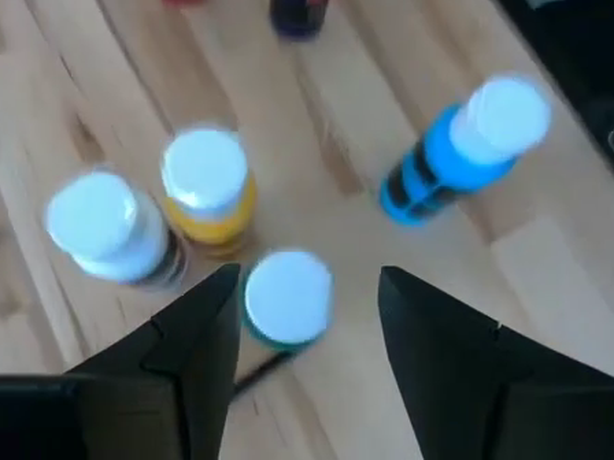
[request] Scanning the photo from top to bottom, which of the blue bottle seen at (x=485, y=130) or the white bottle seen at (x=108, y=227) would you reach first?
[reply] the blue bottle
[request] If the photo were flipped vertically, which side would the white bottle seen at (x=108, y=227) be on, right or left?
[reply] left
[request] If the goal is to get the white bottle seen at (x=108, y=227) farther from the photo's vertical midline, should I tap its right or left side?
[reply] right
[request] Swinging the camera left or right: which one points it more at the blue bottle seen at (x=485, y=130)?
[reply] right
[request] From the viewpoint of someone looking back toward the camera, is the blue bottle seen at (x=485, y=130) on their left or right?
[reply] left
